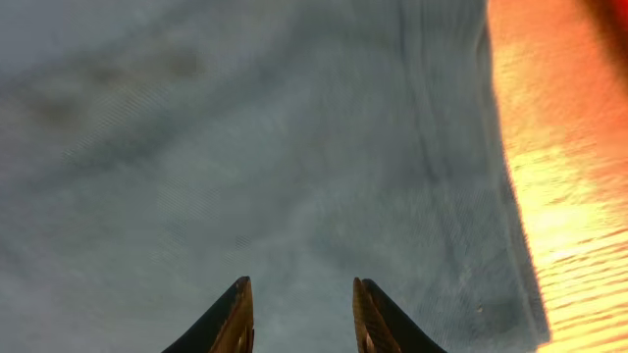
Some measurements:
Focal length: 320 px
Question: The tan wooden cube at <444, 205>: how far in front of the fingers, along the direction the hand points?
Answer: I'd need a view that shows the tan wooden cube, and this one doesn't.

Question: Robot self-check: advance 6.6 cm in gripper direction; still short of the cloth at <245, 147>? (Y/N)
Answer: N

